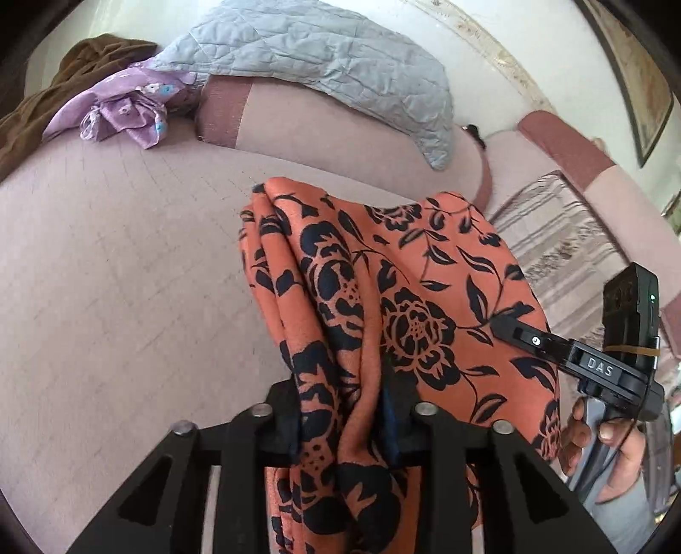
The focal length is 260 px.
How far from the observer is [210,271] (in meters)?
0.272

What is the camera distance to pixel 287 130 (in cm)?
46.2

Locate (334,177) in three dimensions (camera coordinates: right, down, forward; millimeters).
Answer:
(-12, -259, 551)

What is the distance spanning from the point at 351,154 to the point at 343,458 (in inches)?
23.34

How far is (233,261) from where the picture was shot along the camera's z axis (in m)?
0.294

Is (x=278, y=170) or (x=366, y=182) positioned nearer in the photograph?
(x=278, y=170)

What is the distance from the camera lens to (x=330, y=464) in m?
0.074

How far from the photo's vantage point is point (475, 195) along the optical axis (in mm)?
733

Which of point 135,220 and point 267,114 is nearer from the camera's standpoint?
point 135,220

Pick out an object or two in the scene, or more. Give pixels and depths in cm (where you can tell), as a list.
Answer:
- pink quilted bed (128, 277): 21.2 cm
- crumpled purple garment (124, 111)
- grey quilted blanket (332, 55)
- striped cloth (553, 238): 58.1 cm
- brown cloth (85, 55)

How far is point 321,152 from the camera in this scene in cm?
52.0

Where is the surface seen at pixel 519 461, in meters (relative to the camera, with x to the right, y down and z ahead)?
(0.050, 0.047, 0.049)

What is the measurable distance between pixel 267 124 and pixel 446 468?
576mm

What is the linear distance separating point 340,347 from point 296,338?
0.016m

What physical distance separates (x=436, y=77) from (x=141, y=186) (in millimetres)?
691

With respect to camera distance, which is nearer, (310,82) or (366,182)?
(310,82)

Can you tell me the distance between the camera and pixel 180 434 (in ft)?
0.193

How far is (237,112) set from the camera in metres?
0.405
